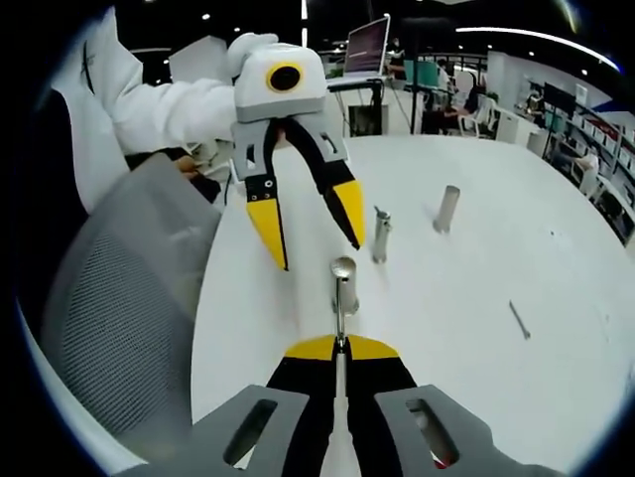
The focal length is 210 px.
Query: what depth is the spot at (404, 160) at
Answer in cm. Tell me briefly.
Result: Measured from the camera, the spot at (404, 160) is 42.1 centimetres away.
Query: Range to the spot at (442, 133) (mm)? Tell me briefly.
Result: The depth of the spot at (442, 133) is 1820 millimetres.
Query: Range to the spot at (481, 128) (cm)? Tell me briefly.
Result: In this image, the depth of the spot at (481, 128) is roughly 227.3 centimetres.
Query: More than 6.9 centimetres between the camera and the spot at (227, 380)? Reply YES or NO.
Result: YES
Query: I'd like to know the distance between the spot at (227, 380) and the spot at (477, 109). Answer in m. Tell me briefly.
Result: Taking depth into account, the spot at (227, 380) and the spot at (477, 109) are 2.631 metres apart.
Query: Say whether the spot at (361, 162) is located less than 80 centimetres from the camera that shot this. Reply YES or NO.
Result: YES
